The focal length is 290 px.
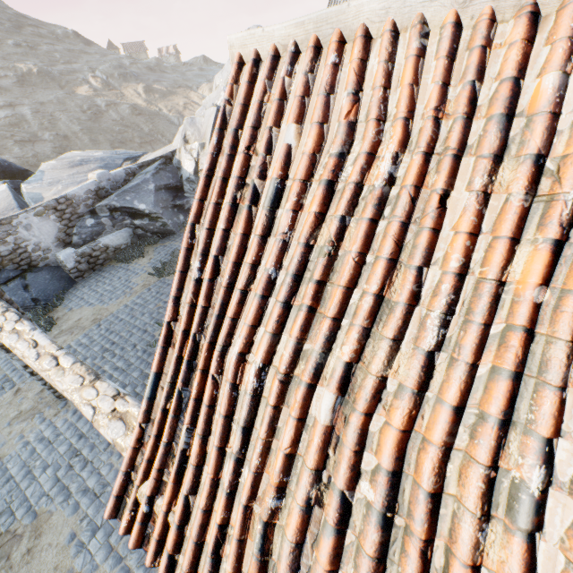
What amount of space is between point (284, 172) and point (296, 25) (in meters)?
1.15

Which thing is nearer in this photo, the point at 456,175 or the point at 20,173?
the point at 456,175

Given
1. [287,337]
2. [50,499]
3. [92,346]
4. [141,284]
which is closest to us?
[287,337]

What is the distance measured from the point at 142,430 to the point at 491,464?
2.47 metres

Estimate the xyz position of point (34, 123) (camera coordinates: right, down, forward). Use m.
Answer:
(-33.10, -21.46, 37.62)

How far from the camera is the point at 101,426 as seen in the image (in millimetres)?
3143

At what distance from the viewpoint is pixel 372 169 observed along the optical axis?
6.01 ft

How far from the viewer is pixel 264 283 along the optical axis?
2.03m

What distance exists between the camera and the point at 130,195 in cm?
1302

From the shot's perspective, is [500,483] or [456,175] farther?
[456,175]

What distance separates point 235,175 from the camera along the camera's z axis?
2.31m

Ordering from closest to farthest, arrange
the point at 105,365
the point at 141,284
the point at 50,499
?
the point at 50,499 < the point at 105,365 < the point at 141,284

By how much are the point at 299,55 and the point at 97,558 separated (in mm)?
7376

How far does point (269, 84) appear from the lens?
2.33m

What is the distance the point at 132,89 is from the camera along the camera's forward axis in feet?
177

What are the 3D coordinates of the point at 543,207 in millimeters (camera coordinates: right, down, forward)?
(1248, -384, 1389)

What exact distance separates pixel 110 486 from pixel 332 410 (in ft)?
19.9

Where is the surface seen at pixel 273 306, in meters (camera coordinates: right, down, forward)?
(-0.09, 0.14, 2.01)

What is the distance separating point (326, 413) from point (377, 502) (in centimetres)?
50

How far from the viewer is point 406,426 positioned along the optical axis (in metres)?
1.52

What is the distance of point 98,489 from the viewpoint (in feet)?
17.9

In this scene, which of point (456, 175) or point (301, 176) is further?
point (301, 176)

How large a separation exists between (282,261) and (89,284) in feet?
40.7
